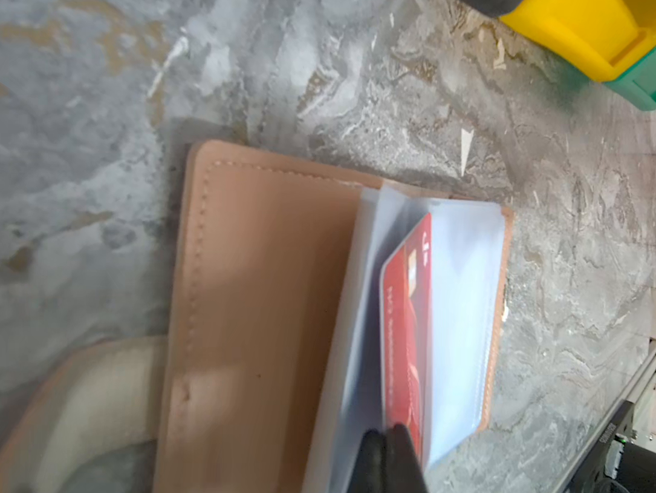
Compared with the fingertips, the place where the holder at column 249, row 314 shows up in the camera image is higher.
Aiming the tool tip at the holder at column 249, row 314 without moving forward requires 3cm left and 2cm up.
